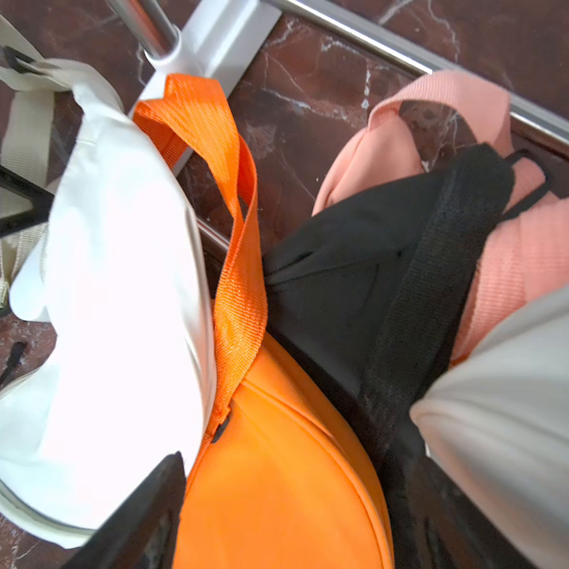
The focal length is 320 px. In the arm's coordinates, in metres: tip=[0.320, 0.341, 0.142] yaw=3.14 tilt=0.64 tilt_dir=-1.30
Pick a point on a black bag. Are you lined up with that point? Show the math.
Black bag: at (367, 246)
Spot straight below the gripper: (323, 413)
Offset right in the picture ~ 0.024 m
Offset up in the picture ~ 0.074 m
Picture right, in the arm's axes = (cos(yaw), sin(yaw)) = (cos(3.14), sin(3.14)) = (-1.000, 0.002)
Picture up, in the arm's axes = (-sin(yaw), cos(yaw)) = (-0.002, -1.000)
Move = offset right * picture right + offset up * picture up = 0.024 * (-1.000, 0.002) + 0.074 * (-0.002, -1.000) = (-0.024, -0.074) m
Goal = tip + move = (0.320, 0.341) + (-0.024, -0.074) = (0.296, 0.267) m
Distance to move = sqrt((-0.024)**2 + (-0.074)**2) = 0.078 m
Lined up (within 0.02 m)? 0.078 >= 0.02, so no
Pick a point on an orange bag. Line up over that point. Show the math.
Orange bag: at (282, 492)
Spot straight below the gripper: (323, 413)
Offset right in the picture ~ -0.023 m
Offset up in the picture ~ -0.041 m
Picture right, in the arm's axes = (cos(yaw), sin(yaw)) = (cos(3.14), sin(3.14)) = (-1.000, 0.002)
Picture up, in the arm's axes = (-sin(yaw), cos(yaw)) = (-0.002, -1.000)
Move = offset right * picture right + offset up * picture up = -0.023 * (-1.000, 0.002) + (-0.041) * (-0.002, -1.000) = (0.023, 0.041) m
Goal = tip + move = (0.320, 0.341) + (0.023, 0.041) = (0.343, 0.382) m
Distance to move = sqrt(0.023**2 + 0.041**2) = 0.047 m
Already lined up (within 0.02 m)? 0.047 >= 0.02, so no
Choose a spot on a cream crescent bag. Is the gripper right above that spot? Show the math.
Cream crescent bag: at (115, 295)
Spot straight below the gripper: (323, 413)
Offset right in the picture ~ -0.105 m
Offset up in the picture ~ 0.057 m
Picture right, in the arm's axes = (cos(yaw), sin(yaw)) = (cos(3.14), sin(3.14)) = (-1.000, 0.002)
Picture up, in the arm's axes = (-sin(yaw), cos(yaw)) = (-0.002, -1.000)
Move = offset right * picture right + offset up * picture up = -0.105 * (-1.000, 0.002) + 0.057 * (-0.002, -1.000) = (0.105, -0.057) m
Goal = tip + move = (0.320, 0.341) + (0.105, -0.057) = (0.425, 0.284) m
Distance to move = sqrt(0.105**2 + (-0.057)**2) = 0.119 m
Lined up (within 0.02 m)? 0.119 >= 0.02, so no
